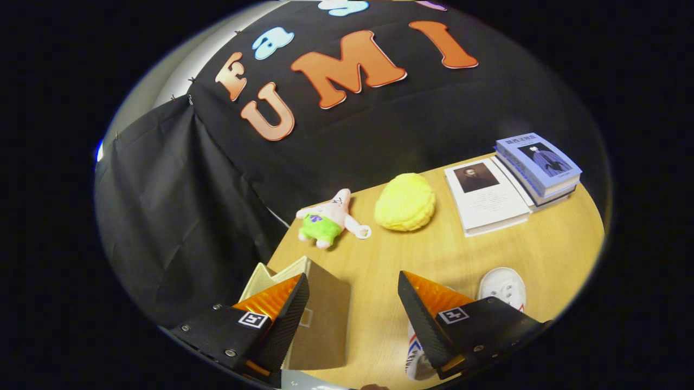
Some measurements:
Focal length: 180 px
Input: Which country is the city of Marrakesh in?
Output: Morocco
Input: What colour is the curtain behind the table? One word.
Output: Black
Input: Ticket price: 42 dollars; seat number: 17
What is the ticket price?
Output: The ticket price is 42 dollars.
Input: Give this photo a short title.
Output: Gripper Over a Cluttered Table
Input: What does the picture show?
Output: A fisheye view past two gripper fingers shows a wooden table with a pink plush toy, a fluffy yellow ball, books, shoes and an open box, in front of a black curtain with letters on it.
Input: Give me the range from the camera to the white book at (486, 196). Use a full sentence.
Output: The picture puts the white book at (486, 196) at a depth of 336 mm.
